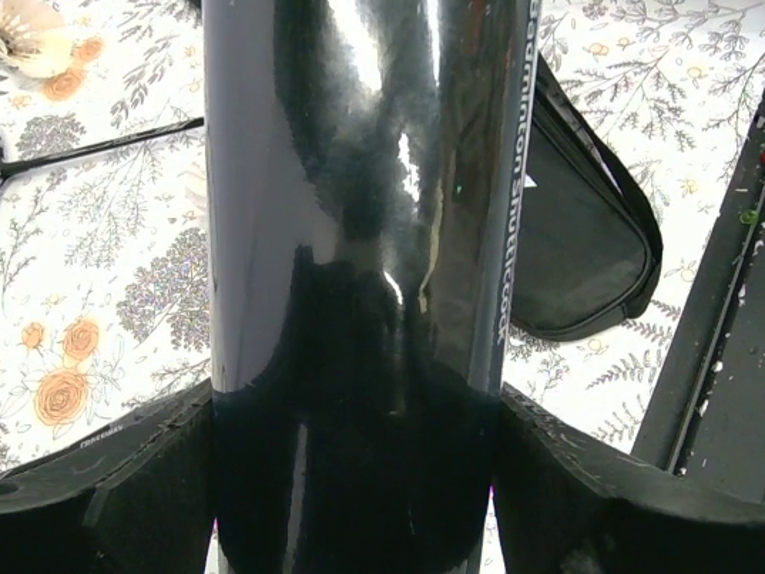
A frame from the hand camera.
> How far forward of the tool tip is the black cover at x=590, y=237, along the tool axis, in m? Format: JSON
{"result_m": 0.171}
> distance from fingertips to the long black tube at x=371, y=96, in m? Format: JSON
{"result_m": 0.084}
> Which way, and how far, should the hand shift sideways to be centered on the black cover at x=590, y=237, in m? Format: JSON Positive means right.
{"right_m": 0.137}
